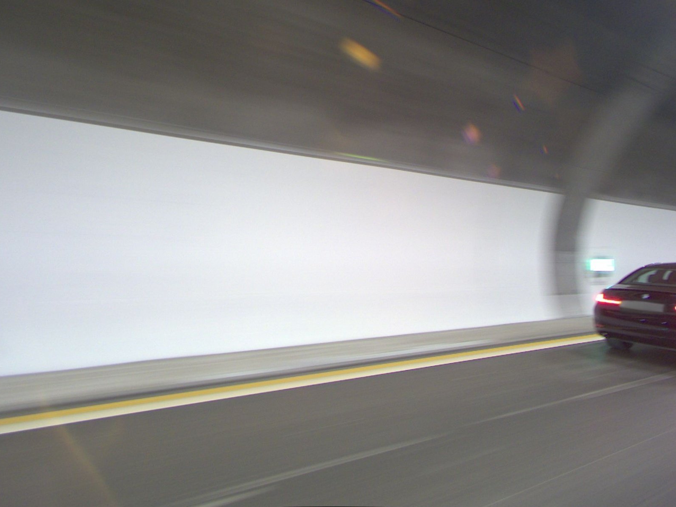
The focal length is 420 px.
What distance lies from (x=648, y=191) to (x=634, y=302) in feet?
30.4

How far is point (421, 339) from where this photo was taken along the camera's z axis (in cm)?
724

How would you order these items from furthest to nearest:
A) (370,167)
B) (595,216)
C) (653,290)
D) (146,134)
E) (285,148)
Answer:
(595,216)
(370,167)
(285,148)
(146,134)
(653,290)

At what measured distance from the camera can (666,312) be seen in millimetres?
4869

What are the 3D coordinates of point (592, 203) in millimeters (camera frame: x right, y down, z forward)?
(6787, -1286, 11133)

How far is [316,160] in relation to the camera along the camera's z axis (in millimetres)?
6869

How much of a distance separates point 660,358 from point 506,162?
5240mm

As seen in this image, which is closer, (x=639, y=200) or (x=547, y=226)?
(x=547, y=226)

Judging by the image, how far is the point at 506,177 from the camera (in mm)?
9239

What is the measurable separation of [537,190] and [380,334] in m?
5.39

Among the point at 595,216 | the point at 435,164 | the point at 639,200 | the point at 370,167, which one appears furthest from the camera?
the point at 639,200

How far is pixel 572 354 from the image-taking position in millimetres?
5975

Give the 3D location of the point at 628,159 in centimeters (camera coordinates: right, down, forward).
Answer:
(758, -234, 1090)

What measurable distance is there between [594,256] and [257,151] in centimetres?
998

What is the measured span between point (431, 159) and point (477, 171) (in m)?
1.31

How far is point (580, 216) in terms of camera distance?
437 inches

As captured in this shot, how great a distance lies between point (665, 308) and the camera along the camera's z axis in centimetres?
486

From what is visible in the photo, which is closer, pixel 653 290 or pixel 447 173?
pixel 653 290

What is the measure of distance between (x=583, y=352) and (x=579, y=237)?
21.3ft

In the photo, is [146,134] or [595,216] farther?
[595,216]

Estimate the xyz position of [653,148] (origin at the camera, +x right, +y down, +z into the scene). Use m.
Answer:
(8.47, -2.71, 11.23)

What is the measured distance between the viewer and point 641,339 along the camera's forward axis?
494cm

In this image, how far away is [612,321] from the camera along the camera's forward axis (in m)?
5.21
